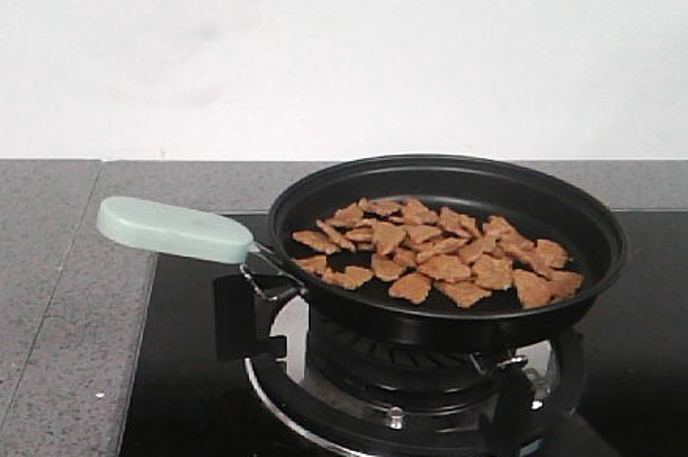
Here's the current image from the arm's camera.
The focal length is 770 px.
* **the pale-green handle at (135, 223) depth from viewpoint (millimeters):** 303
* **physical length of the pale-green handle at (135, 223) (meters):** 0.062
